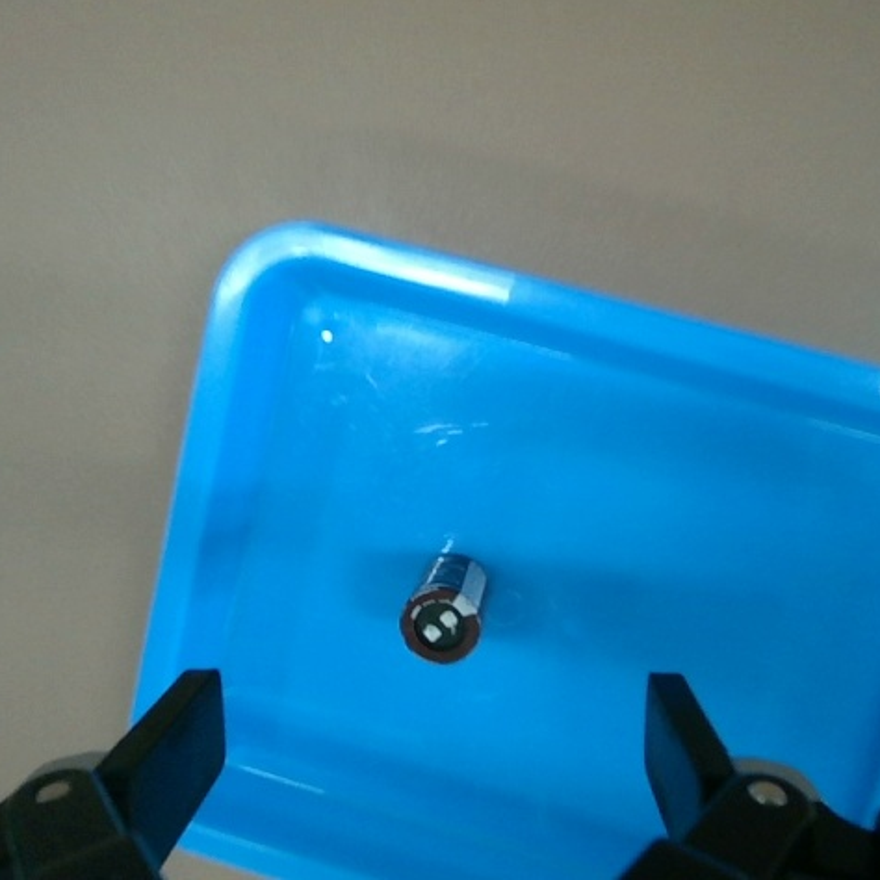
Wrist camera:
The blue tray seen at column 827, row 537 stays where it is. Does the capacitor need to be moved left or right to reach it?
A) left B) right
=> B
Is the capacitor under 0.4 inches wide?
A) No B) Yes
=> A
